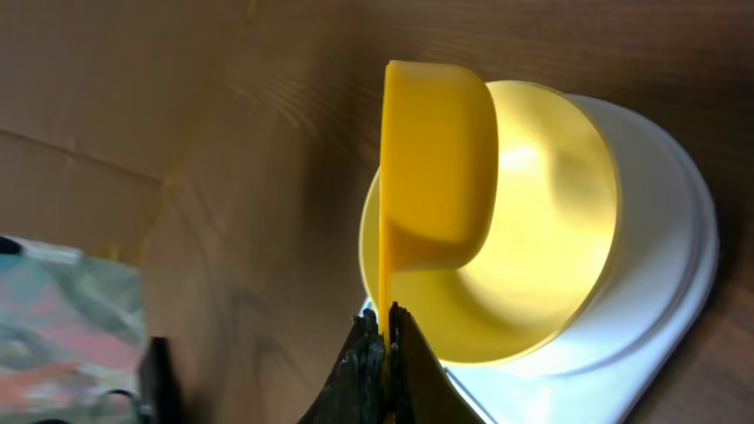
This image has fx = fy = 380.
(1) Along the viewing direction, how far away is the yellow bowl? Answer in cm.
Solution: Roughly 16.7 cm
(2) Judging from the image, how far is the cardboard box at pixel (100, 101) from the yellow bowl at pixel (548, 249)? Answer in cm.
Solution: Roughly 84.7 cm
